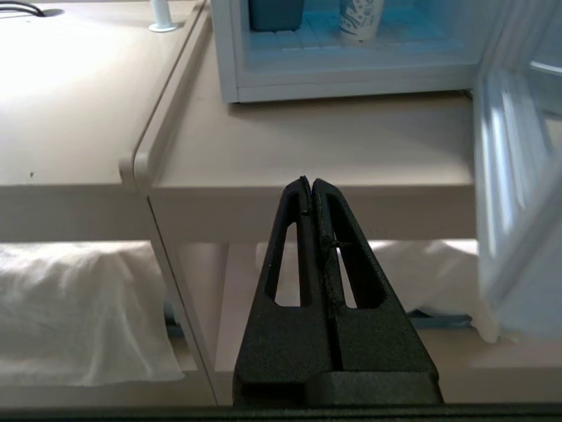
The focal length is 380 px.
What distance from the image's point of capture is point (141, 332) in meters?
0.729

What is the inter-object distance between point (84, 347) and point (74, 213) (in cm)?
44.1

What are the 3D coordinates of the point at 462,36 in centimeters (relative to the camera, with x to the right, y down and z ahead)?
(25.0, -24.1, 52.3)

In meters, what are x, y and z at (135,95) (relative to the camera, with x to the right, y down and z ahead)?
(-0.210, -0.166, 0.547)

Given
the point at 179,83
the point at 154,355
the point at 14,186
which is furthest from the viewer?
the point at 154,355

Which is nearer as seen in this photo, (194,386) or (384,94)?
(384,94)

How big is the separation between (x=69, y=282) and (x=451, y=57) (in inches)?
29.03

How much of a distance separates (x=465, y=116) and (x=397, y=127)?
0.100 m

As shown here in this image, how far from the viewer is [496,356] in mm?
777

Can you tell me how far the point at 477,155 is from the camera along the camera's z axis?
1.304 ft

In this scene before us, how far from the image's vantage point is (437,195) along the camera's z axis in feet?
1.363

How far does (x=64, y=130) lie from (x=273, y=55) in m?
0.287

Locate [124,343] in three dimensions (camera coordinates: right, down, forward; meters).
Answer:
(-0.302, 0.256, 0.732)

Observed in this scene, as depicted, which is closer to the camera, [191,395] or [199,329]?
[199,329]

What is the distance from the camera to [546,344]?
790mm

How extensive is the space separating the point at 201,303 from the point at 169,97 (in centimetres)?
34.7

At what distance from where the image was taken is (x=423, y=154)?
443 millimetres

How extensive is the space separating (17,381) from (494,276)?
889mm

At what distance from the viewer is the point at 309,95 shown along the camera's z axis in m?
0.507

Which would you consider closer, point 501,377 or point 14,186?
point 14,186

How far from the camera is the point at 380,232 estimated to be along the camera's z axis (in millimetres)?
457

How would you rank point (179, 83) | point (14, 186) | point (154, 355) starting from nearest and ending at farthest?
point (14, 186)
point (179, 83)
point (154, 355)

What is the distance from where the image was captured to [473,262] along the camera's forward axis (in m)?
0.658
